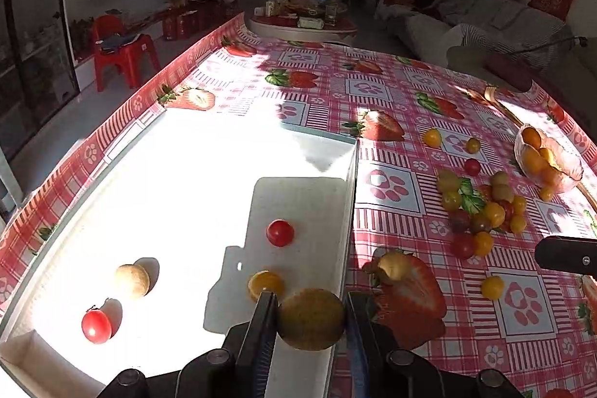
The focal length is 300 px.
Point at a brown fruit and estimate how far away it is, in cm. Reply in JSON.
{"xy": [311, 317], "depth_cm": 10.1}
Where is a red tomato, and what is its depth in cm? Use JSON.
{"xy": [96, 326], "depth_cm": 13.8}
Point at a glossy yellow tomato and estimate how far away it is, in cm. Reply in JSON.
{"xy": [492, 287], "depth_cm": 20.2}
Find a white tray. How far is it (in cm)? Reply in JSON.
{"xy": [190, 197], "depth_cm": 23.8}
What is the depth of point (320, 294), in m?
0.109
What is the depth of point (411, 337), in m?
0.185
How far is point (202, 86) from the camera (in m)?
0.387
